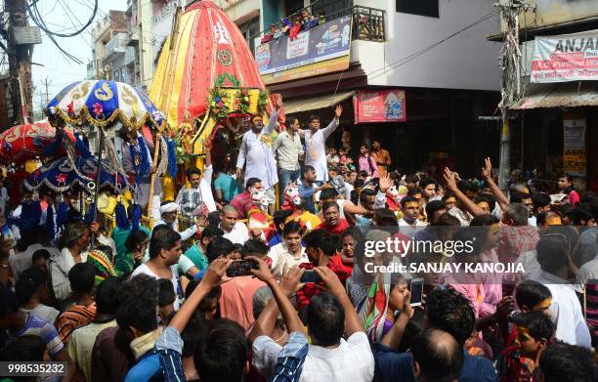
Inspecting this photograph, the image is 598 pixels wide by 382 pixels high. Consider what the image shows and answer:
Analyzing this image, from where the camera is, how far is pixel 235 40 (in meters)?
11.6

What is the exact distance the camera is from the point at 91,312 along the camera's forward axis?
3504 millimetres

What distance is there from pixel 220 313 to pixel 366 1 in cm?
1311

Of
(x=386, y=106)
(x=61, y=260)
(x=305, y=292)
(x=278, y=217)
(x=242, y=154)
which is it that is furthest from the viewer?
(x=386, y=106)

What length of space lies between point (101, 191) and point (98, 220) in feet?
1.77

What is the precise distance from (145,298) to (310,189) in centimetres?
536

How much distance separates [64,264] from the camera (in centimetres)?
464

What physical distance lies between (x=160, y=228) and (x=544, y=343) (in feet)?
9.37

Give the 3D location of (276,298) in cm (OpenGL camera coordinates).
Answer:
(-11, -53, -257)

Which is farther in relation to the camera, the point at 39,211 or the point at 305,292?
the point at 39,211

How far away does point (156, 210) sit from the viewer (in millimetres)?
8227

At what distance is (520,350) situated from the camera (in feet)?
8.93

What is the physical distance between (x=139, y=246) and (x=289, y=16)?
13679 millimetres

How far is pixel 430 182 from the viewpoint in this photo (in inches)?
273

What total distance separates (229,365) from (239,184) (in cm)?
737

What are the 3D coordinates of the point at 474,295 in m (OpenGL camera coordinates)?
(1.17, -0.70, -3.48)

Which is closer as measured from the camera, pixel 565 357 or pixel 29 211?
pixel 565 357

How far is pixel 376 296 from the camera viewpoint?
3.03 metres

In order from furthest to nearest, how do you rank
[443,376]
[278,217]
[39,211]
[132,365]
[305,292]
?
[39,211]
[278,217]
[305,292]
[132,365]
[443,376]

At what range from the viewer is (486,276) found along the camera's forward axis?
11.9 ft

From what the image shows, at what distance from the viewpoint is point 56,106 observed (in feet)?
21.1

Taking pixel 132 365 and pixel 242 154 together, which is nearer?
pixel 132 365

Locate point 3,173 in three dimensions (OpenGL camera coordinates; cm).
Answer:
(-625, 37, -1101)
